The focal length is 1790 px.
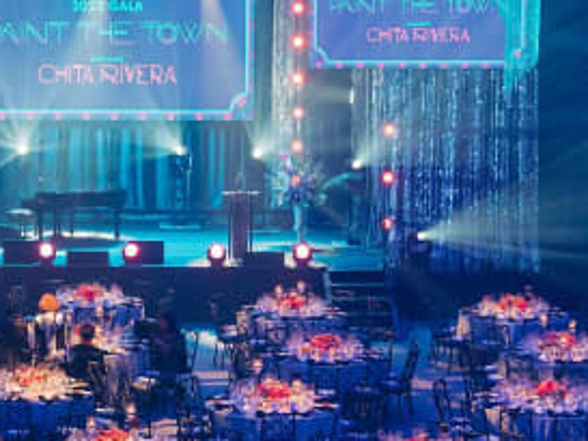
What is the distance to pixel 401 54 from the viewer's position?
22964 mm

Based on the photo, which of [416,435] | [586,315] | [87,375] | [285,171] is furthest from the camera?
[285,171]

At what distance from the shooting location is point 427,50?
2284cm

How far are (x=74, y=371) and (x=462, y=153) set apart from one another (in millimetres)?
9907

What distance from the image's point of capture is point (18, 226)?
2358cm

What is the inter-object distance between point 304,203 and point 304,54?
2.93 metres

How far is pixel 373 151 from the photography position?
24632 mm

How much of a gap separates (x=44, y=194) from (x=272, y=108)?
4.10 m

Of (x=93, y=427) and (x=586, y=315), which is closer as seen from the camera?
(x=93, y=427)

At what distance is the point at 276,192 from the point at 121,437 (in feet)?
41.9

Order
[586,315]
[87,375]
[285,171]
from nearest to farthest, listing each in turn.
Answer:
[87,375] < [586,315] < [285,171]

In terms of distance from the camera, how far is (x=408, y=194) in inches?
963

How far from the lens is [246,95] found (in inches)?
940

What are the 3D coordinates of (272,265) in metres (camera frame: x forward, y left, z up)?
(21.18, 0.26, -0.53)

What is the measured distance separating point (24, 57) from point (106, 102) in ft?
4.13

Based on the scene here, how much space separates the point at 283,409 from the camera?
46.3ft

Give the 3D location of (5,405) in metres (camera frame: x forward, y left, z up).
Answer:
(14.20, 2.30, -1.48)

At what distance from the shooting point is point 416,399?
1763 cm

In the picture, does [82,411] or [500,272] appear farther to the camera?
[500,272]

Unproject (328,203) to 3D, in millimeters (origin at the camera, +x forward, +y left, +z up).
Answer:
(25315, -477, 243)

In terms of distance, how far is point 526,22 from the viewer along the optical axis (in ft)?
56.8

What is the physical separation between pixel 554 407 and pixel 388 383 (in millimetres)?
2143
